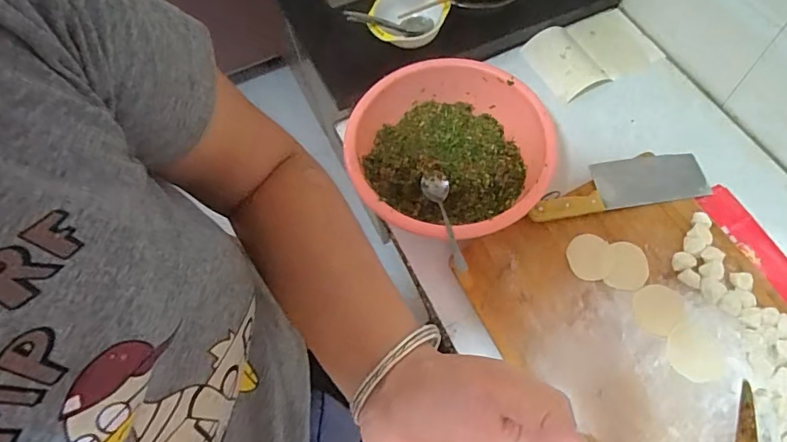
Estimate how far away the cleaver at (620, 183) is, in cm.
72.6
